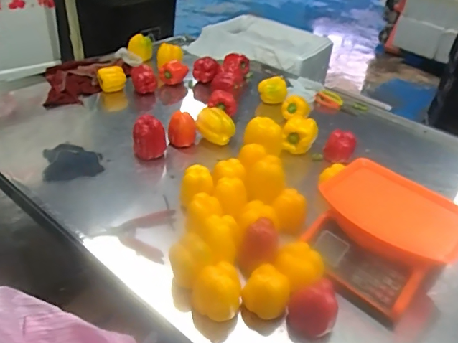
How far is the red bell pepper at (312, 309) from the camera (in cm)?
71.6
